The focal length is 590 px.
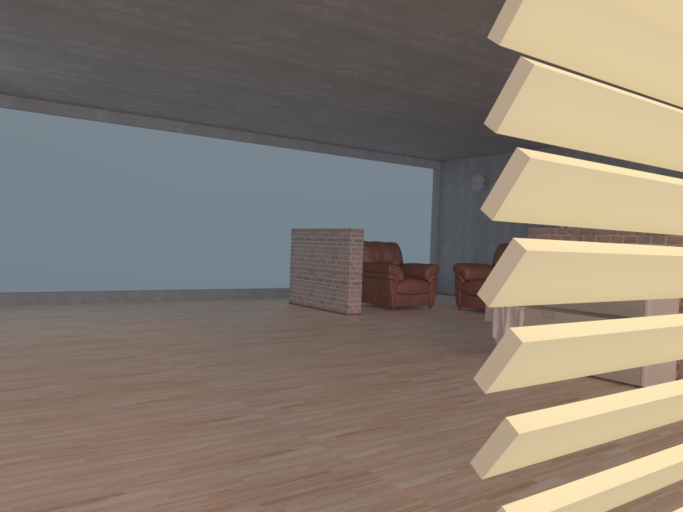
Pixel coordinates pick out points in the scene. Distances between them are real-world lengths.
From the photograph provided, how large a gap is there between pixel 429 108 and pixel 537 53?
6.63 m

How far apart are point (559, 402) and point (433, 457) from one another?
1.30 m

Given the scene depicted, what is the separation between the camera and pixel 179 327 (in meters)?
5.71

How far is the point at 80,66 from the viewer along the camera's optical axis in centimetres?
564

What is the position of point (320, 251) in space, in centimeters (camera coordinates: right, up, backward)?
(-27, 7, -769)

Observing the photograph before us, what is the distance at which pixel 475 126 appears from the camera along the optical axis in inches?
305

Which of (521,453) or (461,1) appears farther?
(461,1)

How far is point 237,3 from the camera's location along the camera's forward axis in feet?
13.1

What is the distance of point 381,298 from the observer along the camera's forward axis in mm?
8008

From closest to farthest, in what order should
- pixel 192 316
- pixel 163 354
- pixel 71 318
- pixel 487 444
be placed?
pixel 487 444
pixel 163 354
pixel 71 318
pixel 192 316

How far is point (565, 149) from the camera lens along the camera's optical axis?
8.90 meters

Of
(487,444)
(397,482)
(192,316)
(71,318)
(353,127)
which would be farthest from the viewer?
(353,127)

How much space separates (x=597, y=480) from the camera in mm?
489

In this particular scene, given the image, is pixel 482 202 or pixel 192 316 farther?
pixel 482 202

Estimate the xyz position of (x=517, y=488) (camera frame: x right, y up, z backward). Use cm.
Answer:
(64, -84, -214)

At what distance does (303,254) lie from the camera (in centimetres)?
804

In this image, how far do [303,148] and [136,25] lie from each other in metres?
4.92

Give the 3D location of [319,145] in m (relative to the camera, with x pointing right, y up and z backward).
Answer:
(-0.35, 1.78, -9.49)

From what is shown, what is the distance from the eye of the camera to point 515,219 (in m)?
0.45

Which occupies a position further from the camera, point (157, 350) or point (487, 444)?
point (157, 350)

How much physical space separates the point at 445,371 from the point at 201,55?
11.1ft

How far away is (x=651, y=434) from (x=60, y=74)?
596 cm

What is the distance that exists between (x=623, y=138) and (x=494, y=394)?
3.22 meters
